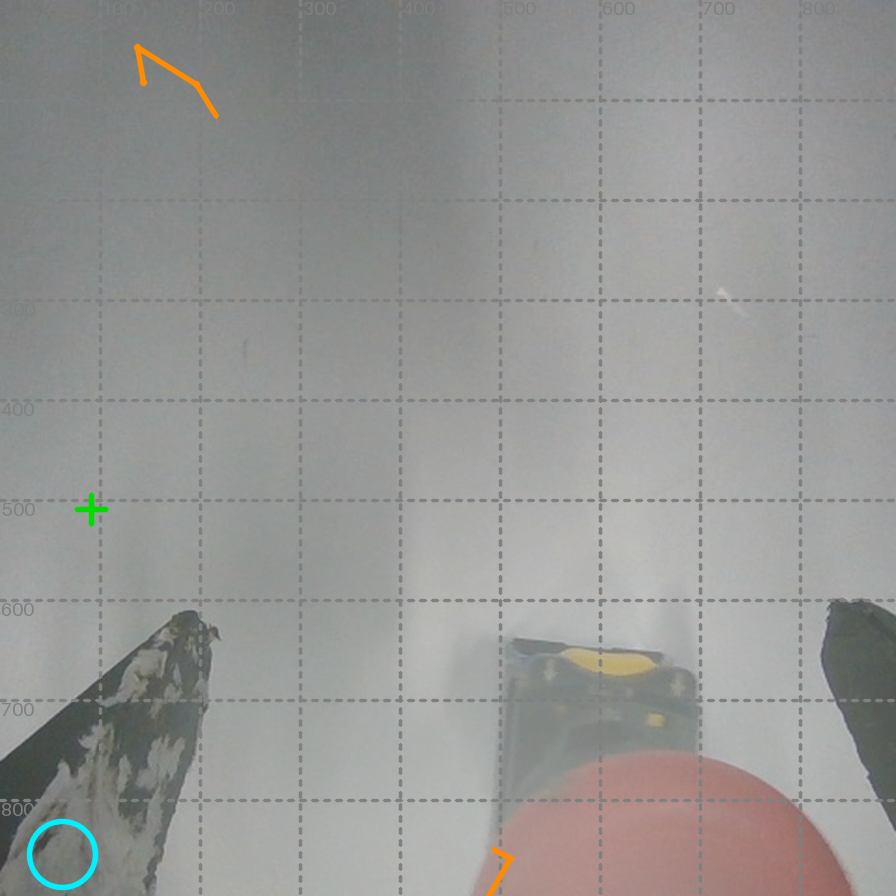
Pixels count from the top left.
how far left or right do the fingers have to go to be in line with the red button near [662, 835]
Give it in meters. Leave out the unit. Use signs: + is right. 0.009
